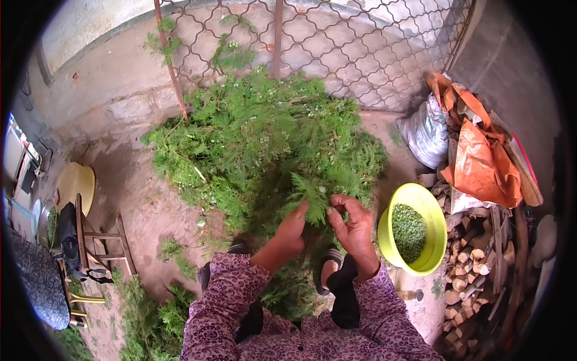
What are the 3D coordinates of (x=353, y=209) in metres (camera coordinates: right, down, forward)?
(0.116, 0.050, 0.296)

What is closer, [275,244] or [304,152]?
[275,244]

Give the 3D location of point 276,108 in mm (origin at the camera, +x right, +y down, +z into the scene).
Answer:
(-38, -308, 767)

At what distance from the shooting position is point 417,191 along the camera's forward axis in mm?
773

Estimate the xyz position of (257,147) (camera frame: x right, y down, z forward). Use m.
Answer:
(-0.114, -0.134, 0.756)

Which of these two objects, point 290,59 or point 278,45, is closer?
point 278,45

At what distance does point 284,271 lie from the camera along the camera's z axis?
706mm

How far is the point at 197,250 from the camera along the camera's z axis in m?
0.698

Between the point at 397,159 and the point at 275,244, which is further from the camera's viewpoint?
the point at 397,159

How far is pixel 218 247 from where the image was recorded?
0.726m

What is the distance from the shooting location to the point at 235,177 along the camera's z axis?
2.579ft

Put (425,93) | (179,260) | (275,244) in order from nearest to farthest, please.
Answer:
(275,244) → (179,260) → (425,93)

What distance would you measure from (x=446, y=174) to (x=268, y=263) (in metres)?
1.073

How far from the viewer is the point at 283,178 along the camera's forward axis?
0.753 meters

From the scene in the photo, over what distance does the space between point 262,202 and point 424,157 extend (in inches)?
43.60

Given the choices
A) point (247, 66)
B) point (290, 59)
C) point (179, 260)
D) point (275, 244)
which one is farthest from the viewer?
point (290, 59)

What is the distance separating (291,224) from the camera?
0.332 meters

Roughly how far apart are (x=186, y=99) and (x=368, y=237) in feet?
3.265

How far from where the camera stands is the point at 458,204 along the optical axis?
26.87 inches

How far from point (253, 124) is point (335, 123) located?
0.372 metres

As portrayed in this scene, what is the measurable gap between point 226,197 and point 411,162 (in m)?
1.206

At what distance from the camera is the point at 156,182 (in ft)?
2.666

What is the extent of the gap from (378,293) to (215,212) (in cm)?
71.4
